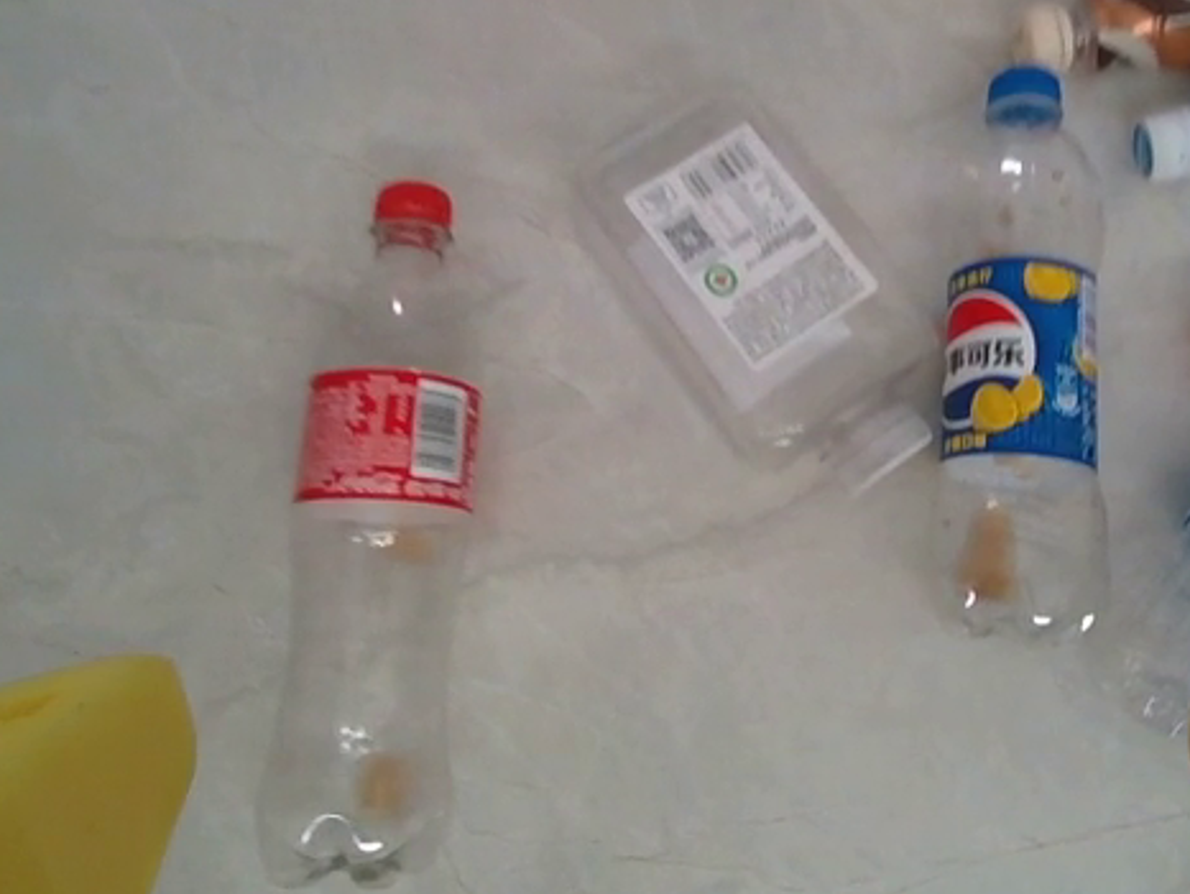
**I'm about to grab the bottle at (1022, 514). How wide is it?**
About 2.1 inches across.

**Could you tell me how long the bottle at (1022, 514) is in the real world?**
9.0 inches, roughly.

